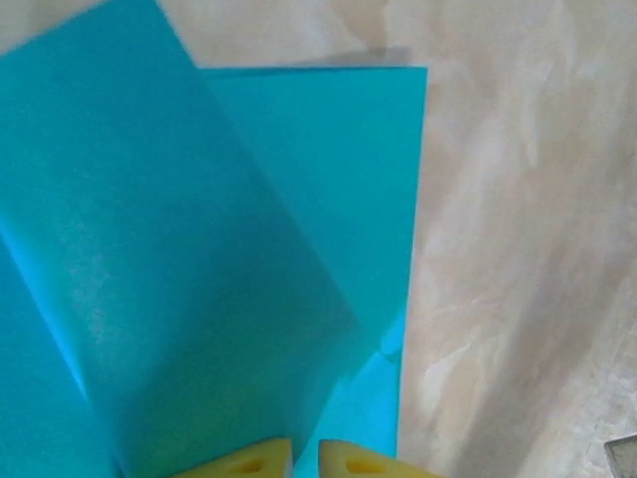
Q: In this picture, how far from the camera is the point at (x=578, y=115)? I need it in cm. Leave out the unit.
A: 15.3
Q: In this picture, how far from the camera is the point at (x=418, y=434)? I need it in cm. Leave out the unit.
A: 12.8
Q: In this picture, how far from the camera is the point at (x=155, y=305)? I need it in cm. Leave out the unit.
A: 6.8
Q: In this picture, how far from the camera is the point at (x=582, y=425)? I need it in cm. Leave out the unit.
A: 24.5
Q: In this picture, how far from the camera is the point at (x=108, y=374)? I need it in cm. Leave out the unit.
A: 6.6
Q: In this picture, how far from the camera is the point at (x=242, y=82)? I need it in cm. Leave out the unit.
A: 6.9
